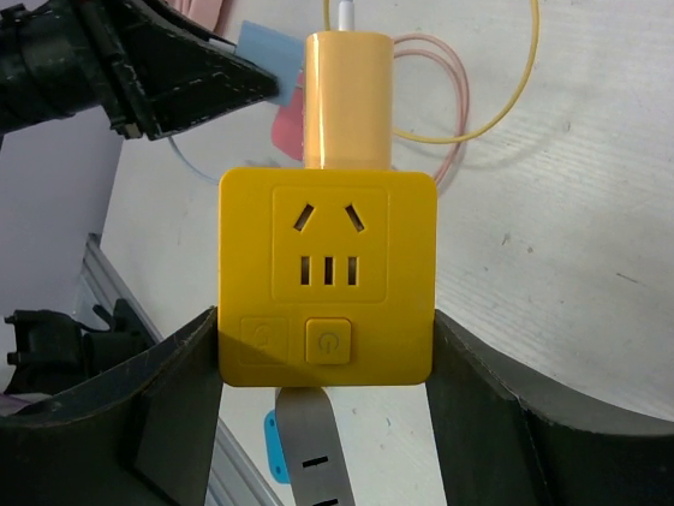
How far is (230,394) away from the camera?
0.447 meters

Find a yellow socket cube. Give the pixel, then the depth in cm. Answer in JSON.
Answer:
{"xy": [327, 277], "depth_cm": 12.6}

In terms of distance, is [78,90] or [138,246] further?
[138,246]

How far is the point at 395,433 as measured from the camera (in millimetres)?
305

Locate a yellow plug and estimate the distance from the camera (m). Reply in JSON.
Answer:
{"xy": [347, 100], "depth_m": 0.135}

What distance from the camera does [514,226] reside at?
261mm

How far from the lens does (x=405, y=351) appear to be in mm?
127

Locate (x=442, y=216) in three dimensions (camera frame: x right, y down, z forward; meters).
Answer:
(0.066, -0.022, 0.295)

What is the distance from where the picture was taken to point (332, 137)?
0.135 meters

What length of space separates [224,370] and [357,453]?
0.236 m

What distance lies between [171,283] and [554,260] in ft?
1.455

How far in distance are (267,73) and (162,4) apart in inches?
3.10

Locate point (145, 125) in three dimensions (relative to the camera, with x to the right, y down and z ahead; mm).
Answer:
(-113, -75, 279)

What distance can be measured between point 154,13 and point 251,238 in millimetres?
212

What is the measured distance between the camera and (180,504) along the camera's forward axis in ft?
0.318

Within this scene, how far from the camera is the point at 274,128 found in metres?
0.402

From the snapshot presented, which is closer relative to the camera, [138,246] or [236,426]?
[236,426]

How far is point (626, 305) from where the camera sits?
0.218 meters

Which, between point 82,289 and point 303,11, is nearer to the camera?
point 303,11
